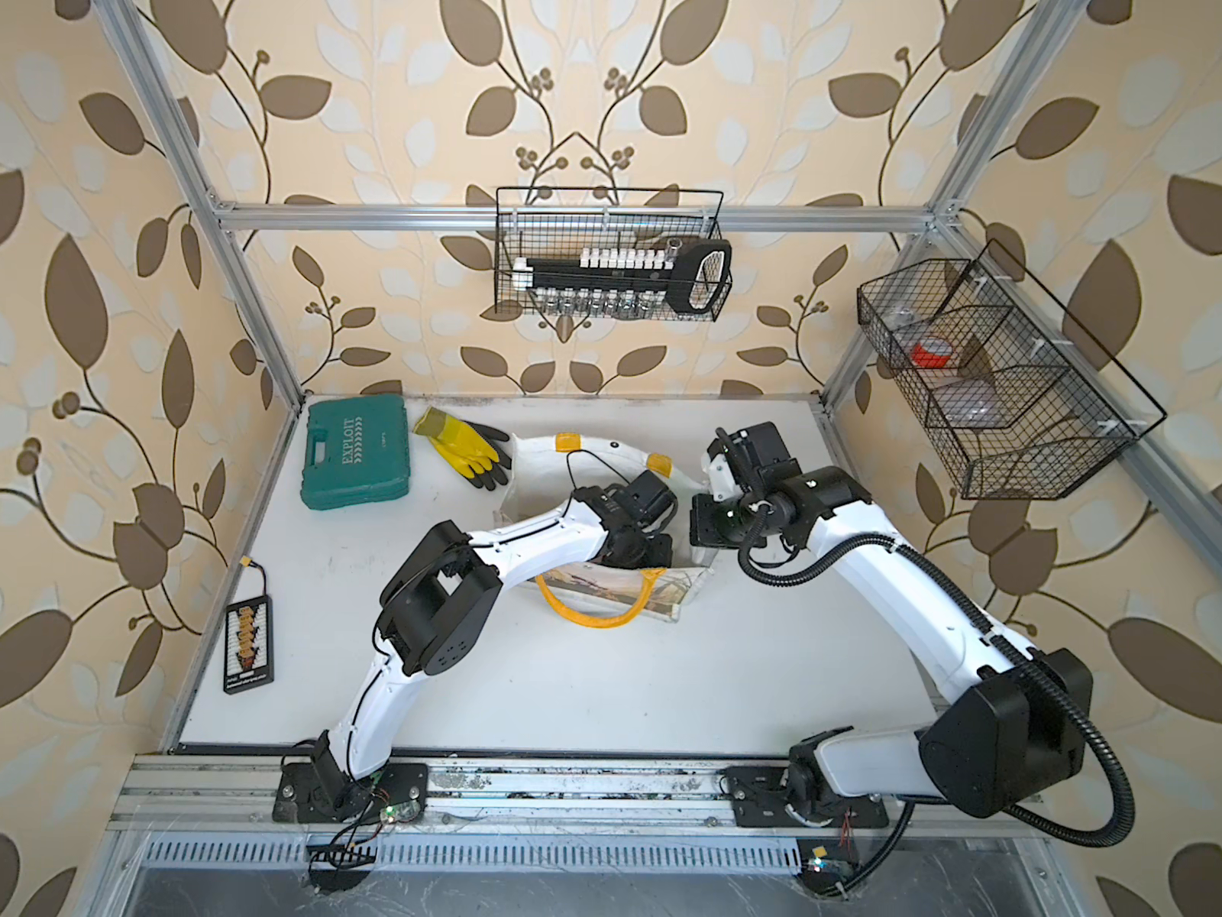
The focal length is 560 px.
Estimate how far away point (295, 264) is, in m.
1.025
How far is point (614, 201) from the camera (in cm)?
92.7
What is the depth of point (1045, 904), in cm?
68.1
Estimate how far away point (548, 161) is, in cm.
87.9
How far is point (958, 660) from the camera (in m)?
0.432
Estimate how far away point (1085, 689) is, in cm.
41.3
